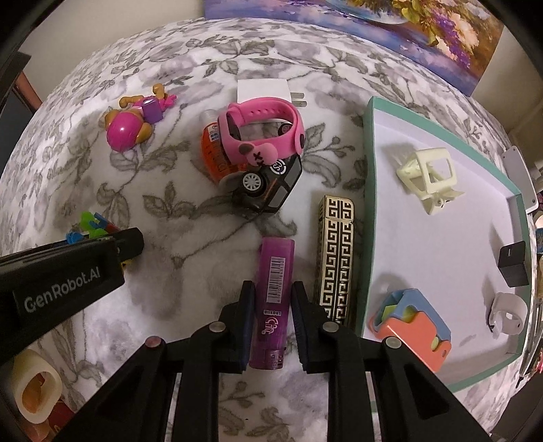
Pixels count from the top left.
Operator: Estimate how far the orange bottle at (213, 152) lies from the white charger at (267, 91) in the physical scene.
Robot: 2.7 in
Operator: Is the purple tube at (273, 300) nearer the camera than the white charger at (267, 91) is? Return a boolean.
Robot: true
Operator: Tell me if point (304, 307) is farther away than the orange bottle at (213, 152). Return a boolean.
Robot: false
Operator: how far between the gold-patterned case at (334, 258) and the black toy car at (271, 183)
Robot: 2.2 in
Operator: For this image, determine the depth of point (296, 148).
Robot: 4.0 in
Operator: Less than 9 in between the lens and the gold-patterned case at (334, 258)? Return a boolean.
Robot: true
